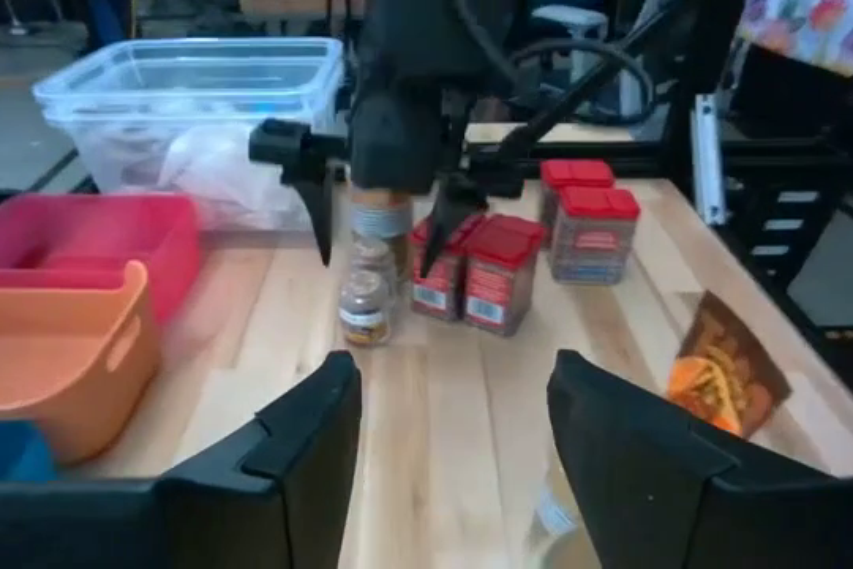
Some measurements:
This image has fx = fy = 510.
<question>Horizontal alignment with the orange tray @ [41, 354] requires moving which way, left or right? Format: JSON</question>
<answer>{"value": "left"}</answer>
